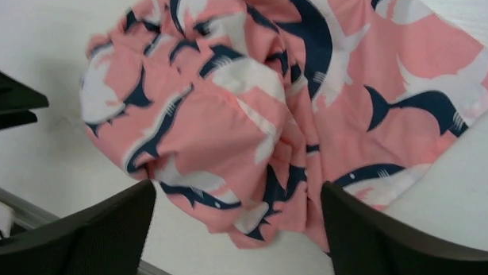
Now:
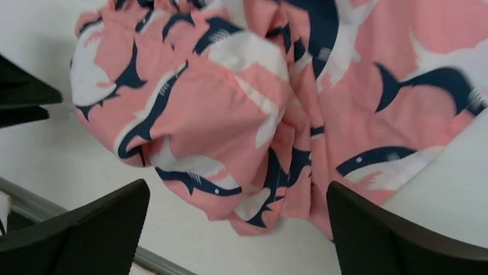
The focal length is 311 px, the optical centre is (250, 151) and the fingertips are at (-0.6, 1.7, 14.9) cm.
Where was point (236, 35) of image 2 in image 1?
[237, 61]
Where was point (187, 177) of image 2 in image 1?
[190, 192]
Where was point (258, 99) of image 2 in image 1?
[257, 120]
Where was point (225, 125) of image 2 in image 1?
[227, 143]
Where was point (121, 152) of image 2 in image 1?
[130, 167]
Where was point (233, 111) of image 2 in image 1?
[235, 131]
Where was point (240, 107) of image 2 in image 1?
[240, 127]
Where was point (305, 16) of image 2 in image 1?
[301, 43]
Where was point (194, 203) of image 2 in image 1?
[196, 216]
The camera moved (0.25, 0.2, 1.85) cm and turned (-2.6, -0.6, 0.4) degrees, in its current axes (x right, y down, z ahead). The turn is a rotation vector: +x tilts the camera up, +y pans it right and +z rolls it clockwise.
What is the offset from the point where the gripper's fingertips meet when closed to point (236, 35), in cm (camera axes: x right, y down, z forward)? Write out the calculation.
In image 1: (237, 61)
Lens distortion: small
Corrected for the turn = (237, 61) rotated by (2.6, 0.6, -0.4) degrees = (239, 46)
Parallax in y = 46 − 35 = 11 px
Pixels from centre = 46 − 151 = -105 px
Depth = (focal length × move down − pixels from centre × move ahead) / parallax = (311 × 0.2 − (-105) × 1.85) / 11 = (62.2 − (-194.25)) / 11 = 256.45 / 11 = 23.3 cm
Right of the camera = (x − centre x) × depth / focal length = (236 − 250) × 23.3 / 311 = -1.0 cm
Down from the camera = (y − centre y) × depth / focal length = (35 − 151) × 23.3 / 311 = -8.7 cm
Offset = (right, down, depth) − fingertips = (-1.0, -8.7, 23.3) − (-0.6, 1.7, 14.9) = (-0.4, -10.4, 8.4) cm
Between the fingers? no
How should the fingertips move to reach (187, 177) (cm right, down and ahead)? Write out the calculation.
In image 1: (190, 192)
Lens distortion: small
Corrected for the turn = (190, 192) rotated by (2.6, 0.6, -0.4) degrees = (194, 178)
Parallax in x = 194 − 187 = 7 px, too small to triangulate
Depth by eye ≈ 28.2 cm
Right of the camera = (x − centre x) × depth / focal length = (187 − 250) × 28.2 / 311 = -5.7 cm
Down from the camera = (y − centre y) × depth / focal length = (177 − 151) × 28.2 / 311 = 2.4 cm
Offset = (right, down, depth) − fingertips = (-5.7, 2.4, 28.2) − (-0.6, 1.7, 14.9) = (-5.1, 0.7, 13.3) cm
Between the fingers? no
